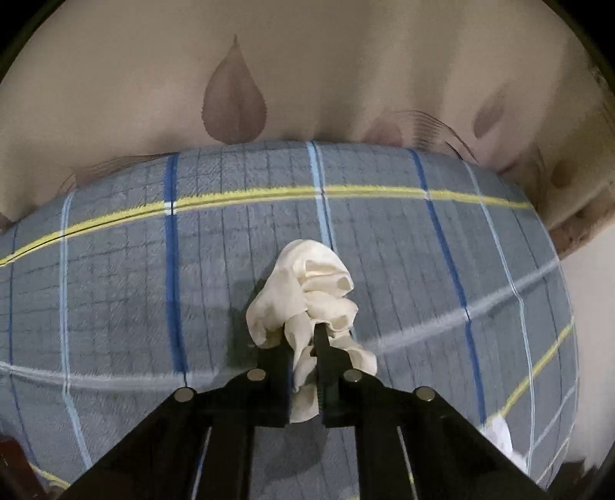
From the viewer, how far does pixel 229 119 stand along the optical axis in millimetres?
130

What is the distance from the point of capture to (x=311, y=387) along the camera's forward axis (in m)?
0.096

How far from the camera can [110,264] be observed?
0.113 m

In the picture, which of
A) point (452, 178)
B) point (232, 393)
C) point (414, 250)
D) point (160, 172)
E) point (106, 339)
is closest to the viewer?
point (232, 393)

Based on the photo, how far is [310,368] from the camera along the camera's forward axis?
0.322ft

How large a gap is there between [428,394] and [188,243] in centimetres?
14.0

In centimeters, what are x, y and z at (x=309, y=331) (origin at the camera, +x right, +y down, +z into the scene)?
(0.3, 3.1, 10.7)

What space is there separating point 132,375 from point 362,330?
13.8cm

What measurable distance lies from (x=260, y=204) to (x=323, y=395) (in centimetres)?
11.1

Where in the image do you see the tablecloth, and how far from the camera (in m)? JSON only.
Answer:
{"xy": [384, 239], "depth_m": 0.153}

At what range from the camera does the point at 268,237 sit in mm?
137

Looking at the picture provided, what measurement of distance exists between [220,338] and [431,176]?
0.212 metres

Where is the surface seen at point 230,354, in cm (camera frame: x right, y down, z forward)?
(-3.9, 4.7, 11.4)

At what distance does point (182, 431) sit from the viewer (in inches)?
1.94

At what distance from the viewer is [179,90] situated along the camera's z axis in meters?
0.099

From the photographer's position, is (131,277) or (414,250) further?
(414,250)

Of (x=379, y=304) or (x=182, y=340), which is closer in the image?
(x=182, y=340)

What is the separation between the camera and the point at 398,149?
179 mm
